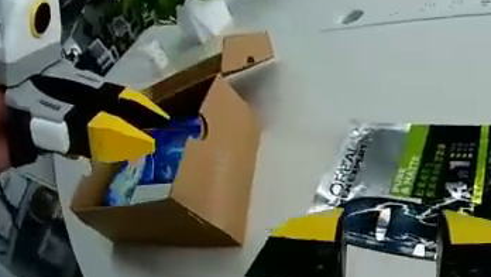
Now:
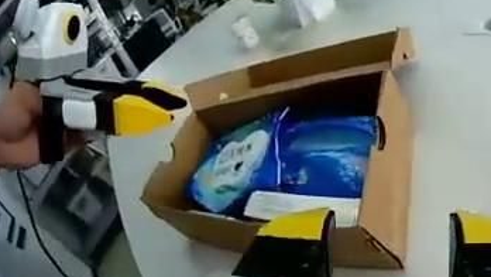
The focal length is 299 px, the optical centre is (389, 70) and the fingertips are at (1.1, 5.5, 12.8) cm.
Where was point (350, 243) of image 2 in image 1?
[184, 221]
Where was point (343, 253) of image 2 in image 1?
[185, 233]
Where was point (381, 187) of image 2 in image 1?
[199, 170]
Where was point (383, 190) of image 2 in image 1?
[201, 173]
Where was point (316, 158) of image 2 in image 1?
[172, 155]
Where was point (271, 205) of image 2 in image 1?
[143, 195]
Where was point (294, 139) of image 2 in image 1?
[162, 141]
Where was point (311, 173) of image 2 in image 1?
[171, 167]
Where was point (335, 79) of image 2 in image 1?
[186, 88]
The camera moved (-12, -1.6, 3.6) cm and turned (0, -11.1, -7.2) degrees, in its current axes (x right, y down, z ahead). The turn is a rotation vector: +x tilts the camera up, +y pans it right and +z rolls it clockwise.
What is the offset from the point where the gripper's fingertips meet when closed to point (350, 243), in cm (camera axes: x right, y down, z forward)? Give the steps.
Same point in image 1: (184, 221)
Lens distortion: too large to triangulate
Depth ~ 16.6 cm
Right of the camera ~ -2.5 cm
Down from the camera ~ 11.0 cm
From the fingertips = (right, down, depth) - fingertips = (-2.5, 11.0, 16.6) - (1.1, 5.5, 12.8) = (-3.6, 5.5, 3.8) cm
If I closed now, would that point be between the fingertips? no
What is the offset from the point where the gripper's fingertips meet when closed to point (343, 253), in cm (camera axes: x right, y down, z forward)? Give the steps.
Same point in image 1: (185, 233)
Lens distortion: too large to triangulate
Depth ~ 18.2 cm
Right of the camera ~ -3.3 cm
Down from the camera ~ 13.0 cm
From the fingertips = (right, down, depth) - fingertips = (-3.3, 13.0, 18.2) - (1.1, 5.5, 12.8) = (-4.4, 7.5, 5.4) cm
If I closed now, would that point be between the fingertips? no
